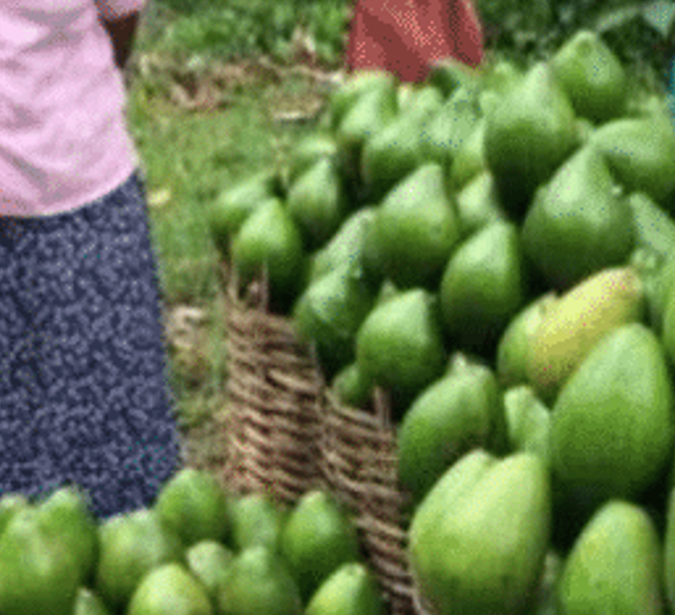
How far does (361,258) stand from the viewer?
2937 millimetres

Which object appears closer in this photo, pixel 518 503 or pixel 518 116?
pixel 518 503

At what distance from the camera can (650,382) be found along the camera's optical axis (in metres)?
2.08

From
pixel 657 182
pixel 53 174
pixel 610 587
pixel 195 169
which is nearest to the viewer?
pixel 610 587

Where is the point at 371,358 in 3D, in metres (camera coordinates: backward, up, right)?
(-2.68, -0.06, 0.04)

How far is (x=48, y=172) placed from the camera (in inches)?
143

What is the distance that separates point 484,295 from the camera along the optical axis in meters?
2.61

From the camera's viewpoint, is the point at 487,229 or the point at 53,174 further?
the point at 53,174

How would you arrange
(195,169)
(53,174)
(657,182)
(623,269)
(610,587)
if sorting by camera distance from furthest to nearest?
(195,169) > (53,174) > (657,182) > (623,269) > (610,587)

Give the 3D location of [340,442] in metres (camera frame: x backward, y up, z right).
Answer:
(-2.81, -0.18, 0.00)

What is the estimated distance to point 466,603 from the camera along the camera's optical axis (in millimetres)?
2008

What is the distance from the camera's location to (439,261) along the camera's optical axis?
276cm

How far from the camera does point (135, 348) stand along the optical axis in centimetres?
385

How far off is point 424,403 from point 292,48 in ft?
24.7

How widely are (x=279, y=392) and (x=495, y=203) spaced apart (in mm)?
524

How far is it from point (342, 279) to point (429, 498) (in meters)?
0.79

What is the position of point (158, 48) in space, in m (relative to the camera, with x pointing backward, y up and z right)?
(-9.72, 1.16, -0.80)

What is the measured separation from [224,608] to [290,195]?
2.88 feet

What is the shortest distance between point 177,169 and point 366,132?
4.78 m

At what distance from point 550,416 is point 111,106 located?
5.58 ft

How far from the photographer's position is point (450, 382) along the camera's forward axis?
2.41 m

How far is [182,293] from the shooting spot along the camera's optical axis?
22.0 feet
